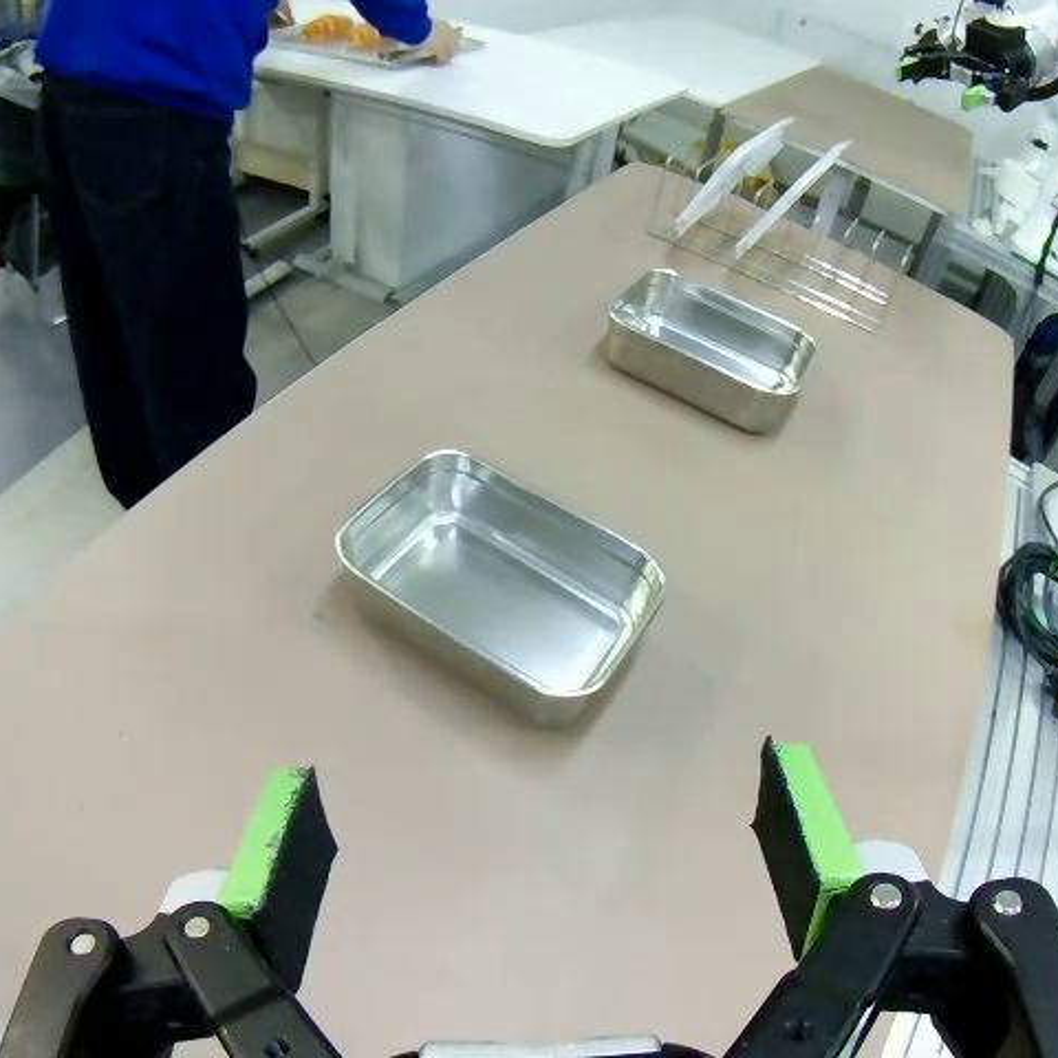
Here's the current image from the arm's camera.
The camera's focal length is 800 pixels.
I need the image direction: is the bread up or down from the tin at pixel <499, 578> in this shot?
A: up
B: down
A
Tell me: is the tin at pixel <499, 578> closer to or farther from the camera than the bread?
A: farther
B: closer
B
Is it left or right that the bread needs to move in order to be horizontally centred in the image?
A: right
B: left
A
